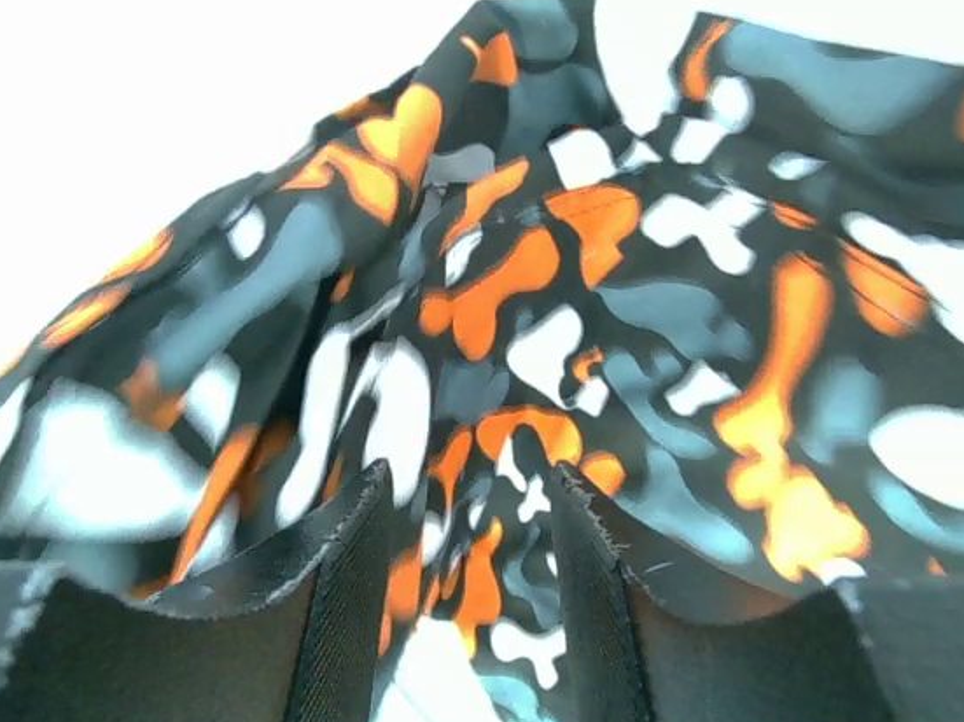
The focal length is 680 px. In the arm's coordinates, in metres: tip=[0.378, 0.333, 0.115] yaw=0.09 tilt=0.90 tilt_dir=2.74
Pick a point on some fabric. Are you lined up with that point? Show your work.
Fabric: at (725, 287)
Going straight down, the gripper lands at: (667, 340)
Error right in the picture ≈ 0.011 m
Error up in the picture ≈ 0.018 m
Picture right, in the arm's axes = (cos(yaw), sin(yaw)) = (cos(0.09), sin(0.09)) = (0.996, 0.090)
Picture up, in the arm's axes = (-sin(yaw), cos(yaw)) = (-0.090, 0.996)
Move = error right × picture right + error up × picture up = 0.011 × (0.996, 0.090) + 0.018 × (-0.090, 0.996) = (0.009, 0.019) m
New position = tip + move = (0.378, 0.333) + (0.009, 0.019) = (0.387, 0.352) m
Distance to move = √(0.009² + 0.019²) = 0.021 m
Lined up (within 0.02 m)? 0.021 ≥ 0.02, so no
